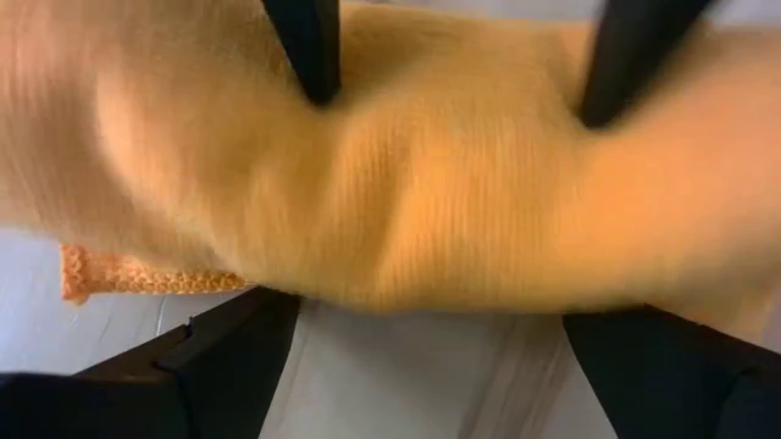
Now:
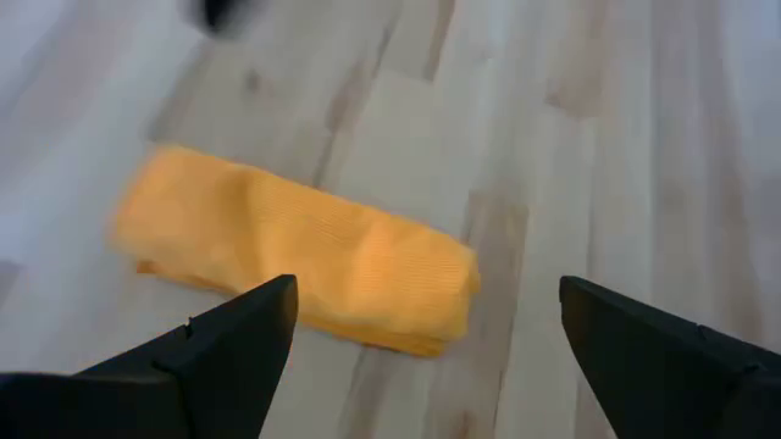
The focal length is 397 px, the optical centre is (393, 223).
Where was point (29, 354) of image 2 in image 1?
out of view
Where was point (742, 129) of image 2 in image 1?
out of view
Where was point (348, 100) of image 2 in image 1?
out of view
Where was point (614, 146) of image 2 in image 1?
out of view
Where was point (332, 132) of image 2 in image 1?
out of view
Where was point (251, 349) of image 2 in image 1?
on the gripper
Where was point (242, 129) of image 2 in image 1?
out of view
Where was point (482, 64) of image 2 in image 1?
out of view
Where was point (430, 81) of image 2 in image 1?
out of view
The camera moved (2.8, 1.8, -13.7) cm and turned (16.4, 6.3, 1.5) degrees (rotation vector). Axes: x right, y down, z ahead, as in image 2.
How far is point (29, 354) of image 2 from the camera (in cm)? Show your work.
Match in image 1: out of view, so can't triangulate
Estimated depth ≈ 20.6 cm
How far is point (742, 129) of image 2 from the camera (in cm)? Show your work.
Match in image 1: out of view, so can't triangulate
Estimated depth ≈ 31.9 cm
